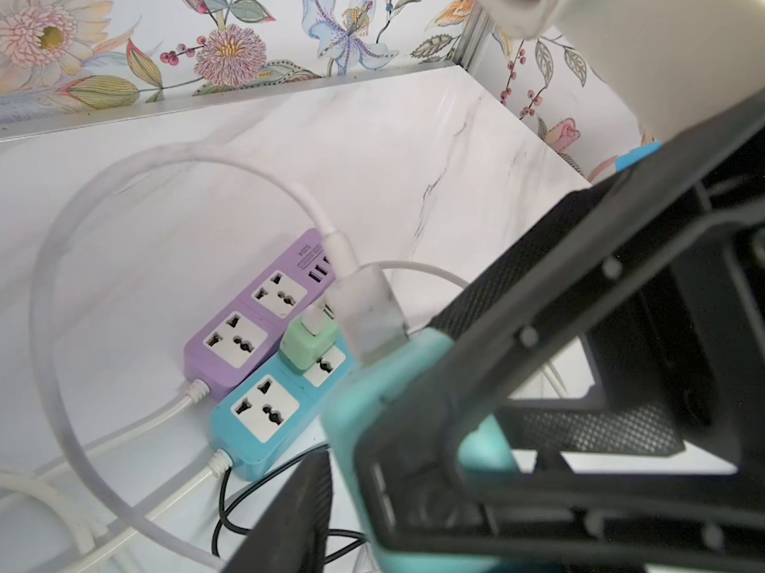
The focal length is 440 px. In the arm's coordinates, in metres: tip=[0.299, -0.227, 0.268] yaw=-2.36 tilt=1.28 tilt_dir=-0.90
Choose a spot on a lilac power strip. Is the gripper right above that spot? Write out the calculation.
Lilac power strip: pixel (236, 341)
Spot straight below the gripper: (435, 475)
Offset right in the image ≈ -0.078 m
Offset up in the image ≈ 0.148 m
Image right, in the arm's axes = (cos(yaw), sin(yaw)) = (cos(-2.36), sin(-2.36)) = (-0.710, -0.704)
Image up, in the arm's axes = (-sin(yaw), cos(yaw)) = (0.704, -0.710)
Move = offset right * image right + offset up * image up = -0.078 * (-0.710, -0.704) + 0.148 * (0.704, -0.710) = (0.160, -0.050) m
Target = tip + move = (0.299, -0.227) + (0.160, -0.050) = (0.459, -0.277) m
Length of the move = sqrt(0.160^2 + (-0.050)^2) = 0.168 m
Lined up (within 0.02 m)? 0.168 >= 0.02, so no
